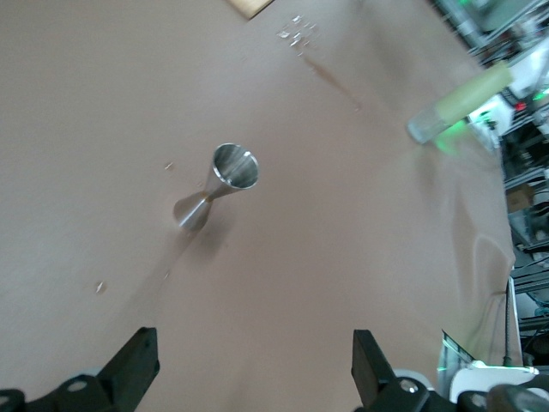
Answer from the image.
Please determine how far apart the surface at (222, 175) and the surface at (199, 148) are.
[A] 26.7 centimetres
[B] 13.4 centimetres
[B]
Is the surface at (222, 175) or the surface at (199, 148) the nearer one?
[A] the surface at (199, 148)
[B] the surface at (222, 175)
[B]
Going by depth from the camera, is the surface at (461, 62) the nearer one relative to the surface at (147, 98)?
[A] Yes
[B] No
[B]
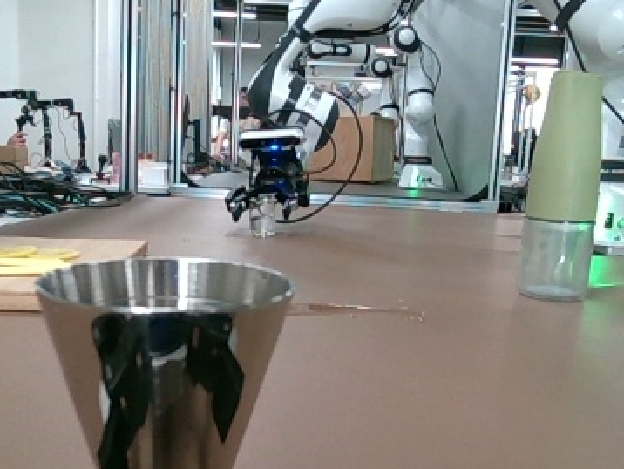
Please determine how far apart the surface at (422, 372) and the surface at (260, 114) are.
[A] 39.6 centimetres
[B] 83.6 centimetres
[B]
Is the surface at (403, 279) or the surface at (244, 225) the nearer one?
[A] the surface at (244, 225)
[B] the surface at (403, 279)
[B]
Going by depth from the camera, is the surface at (588, 176) the nearer one relative to the surface at (422, 372)?
[A] No
[B] Yes
[A]
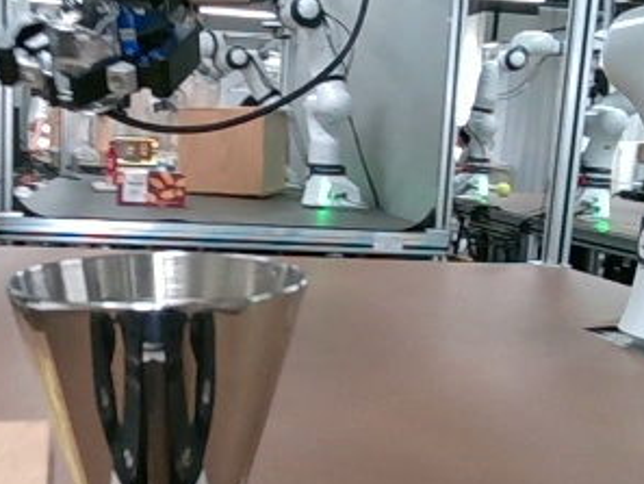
Please determine how far apart the surface at (295, 335) and the surface at (397, 157) are.
[A] 173.3 centimetres
[B] 96.2 centimetres
[C] 312.1 centimetres
[A]
Is the surface at (541, 296) or the surface at (191, 391) the nearer one?
[A] the surface at (541, 296)
[B] the surface at (191, 391)
[B]
Going by depth from the camera, is the surface at (150, 480) the nearer one relative to the surface at (295, 335)?
[A] No
[B] Yes
[B]
